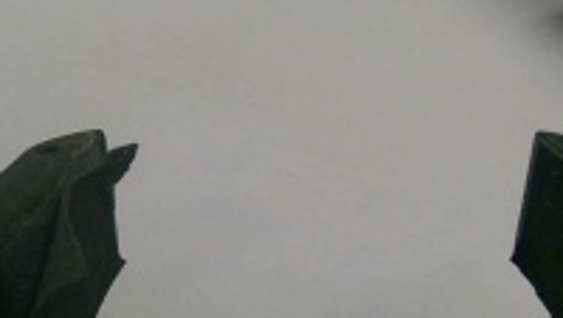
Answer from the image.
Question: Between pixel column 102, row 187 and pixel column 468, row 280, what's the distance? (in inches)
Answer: around 4.7 in

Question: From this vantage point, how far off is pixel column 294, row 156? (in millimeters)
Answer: around 206 mm

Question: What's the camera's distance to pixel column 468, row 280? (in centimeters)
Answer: around 17.8 cm

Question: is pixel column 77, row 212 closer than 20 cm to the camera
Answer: yes

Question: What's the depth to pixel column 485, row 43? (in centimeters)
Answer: around 28.1 cm

